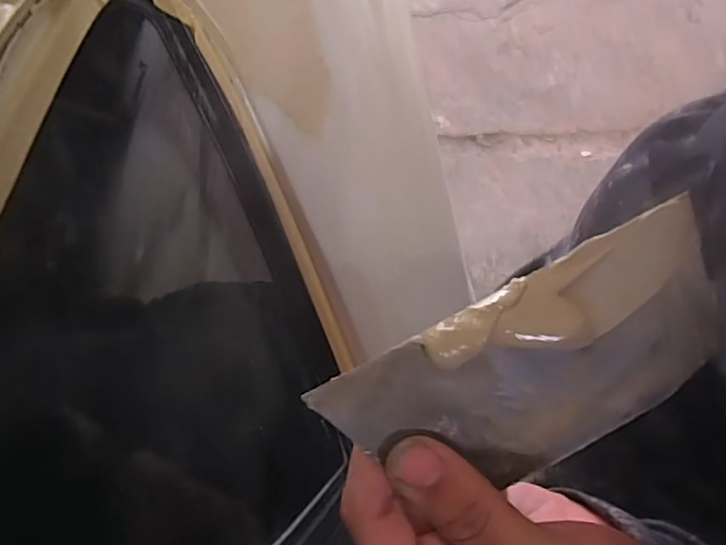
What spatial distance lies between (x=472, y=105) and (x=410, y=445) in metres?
1.994

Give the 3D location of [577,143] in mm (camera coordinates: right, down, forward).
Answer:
(726, -437, 1912)

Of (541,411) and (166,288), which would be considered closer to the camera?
(541,411)

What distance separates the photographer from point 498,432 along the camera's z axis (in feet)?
0.676

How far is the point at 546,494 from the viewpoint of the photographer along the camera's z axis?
0.248 m

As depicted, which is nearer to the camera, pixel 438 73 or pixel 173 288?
pixel 173 288

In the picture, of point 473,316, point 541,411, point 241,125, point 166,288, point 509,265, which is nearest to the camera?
point 473,316

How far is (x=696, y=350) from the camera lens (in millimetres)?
216

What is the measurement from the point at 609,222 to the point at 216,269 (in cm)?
27.0

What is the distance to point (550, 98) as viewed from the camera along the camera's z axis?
203.6 centimetres

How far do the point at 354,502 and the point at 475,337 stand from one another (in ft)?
0.229

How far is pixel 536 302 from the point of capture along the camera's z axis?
189mm

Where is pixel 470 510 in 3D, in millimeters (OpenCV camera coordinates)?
(35, 78, 186)

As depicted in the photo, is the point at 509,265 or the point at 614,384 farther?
the point at 509,265

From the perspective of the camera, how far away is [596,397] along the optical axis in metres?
0.212

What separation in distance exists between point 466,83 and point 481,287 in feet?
2.737

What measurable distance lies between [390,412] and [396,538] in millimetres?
43

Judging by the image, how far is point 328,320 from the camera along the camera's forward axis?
0.966 ft

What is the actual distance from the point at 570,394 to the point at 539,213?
1.627 metres

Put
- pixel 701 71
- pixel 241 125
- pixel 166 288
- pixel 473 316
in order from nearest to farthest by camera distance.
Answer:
pixel 473 316, pixel 166 288, pixel 241 125, pixel 701 71

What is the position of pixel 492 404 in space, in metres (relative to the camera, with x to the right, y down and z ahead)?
(0.047, 0.047, 0.203)

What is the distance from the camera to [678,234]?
0.196 metres

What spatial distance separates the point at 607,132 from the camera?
1.916 m
